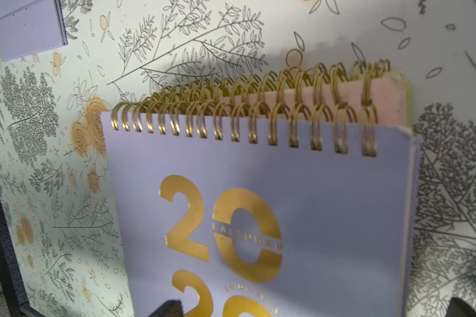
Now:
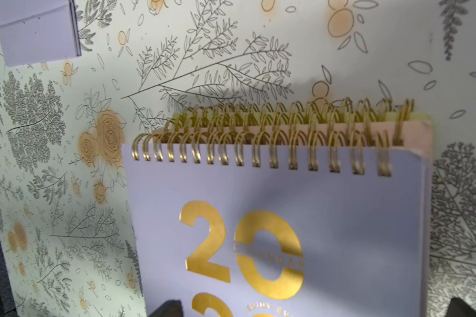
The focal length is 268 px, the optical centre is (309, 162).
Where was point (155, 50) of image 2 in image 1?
[134, 32]
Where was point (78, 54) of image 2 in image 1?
[64, 43]
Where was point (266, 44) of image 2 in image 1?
[238, 15]
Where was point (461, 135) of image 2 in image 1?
[439, 95]
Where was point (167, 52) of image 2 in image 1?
[145, 33]
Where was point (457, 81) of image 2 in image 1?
[432, 36]
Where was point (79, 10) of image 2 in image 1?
out of view
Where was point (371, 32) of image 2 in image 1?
out of view
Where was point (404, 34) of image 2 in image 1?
out of view
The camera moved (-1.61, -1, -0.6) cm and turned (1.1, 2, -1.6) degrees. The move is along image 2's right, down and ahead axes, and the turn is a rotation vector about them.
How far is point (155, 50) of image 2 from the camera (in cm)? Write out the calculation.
In image 1: (134, 32)
Lens distortion: small, but non-square pixels can throw off triangulation
Depth ≈ 18.5 cm
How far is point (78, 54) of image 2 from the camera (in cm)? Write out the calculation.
In image 1: (64, 43)
Lens distortion: small, but non-square pixels can throw off triangulation
Depth ≈ 22.7 cm
